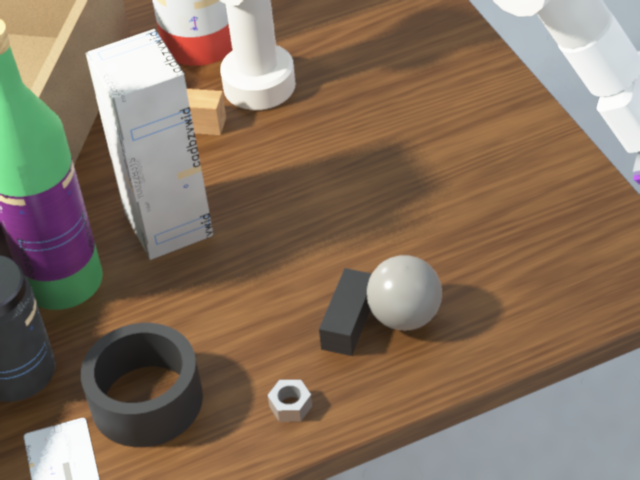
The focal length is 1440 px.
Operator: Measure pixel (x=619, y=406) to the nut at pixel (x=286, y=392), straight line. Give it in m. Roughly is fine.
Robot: 1.1
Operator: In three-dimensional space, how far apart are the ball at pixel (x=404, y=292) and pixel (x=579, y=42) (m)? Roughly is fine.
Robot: 0.3
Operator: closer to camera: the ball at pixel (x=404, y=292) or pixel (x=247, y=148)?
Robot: ball at pixel (x=404, y=292)
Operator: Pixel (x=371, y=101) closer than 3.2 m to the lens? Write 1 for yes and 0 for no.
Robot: 1
